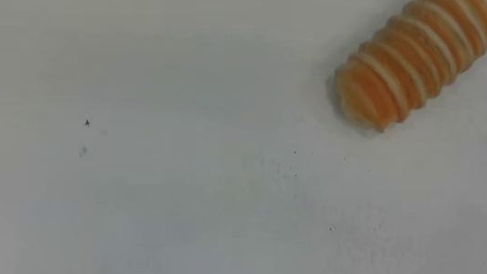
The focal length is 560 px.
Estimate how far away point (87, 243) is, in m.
0.394
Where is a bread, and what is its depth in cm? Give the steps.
Location: (431, 43)
Edge pixels: (391, 17), (449, 83)
Span in pixels = √((449 - 391)² + (83 - 17)²) = 88 px
Physical span ≈ 6.2 cm
Depth = focal length × physical span / span in pixels = 560 × 6.2 / 88 = 39.5 cm
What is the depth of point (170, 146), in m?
0.412
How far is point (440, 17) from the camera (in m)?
0.397
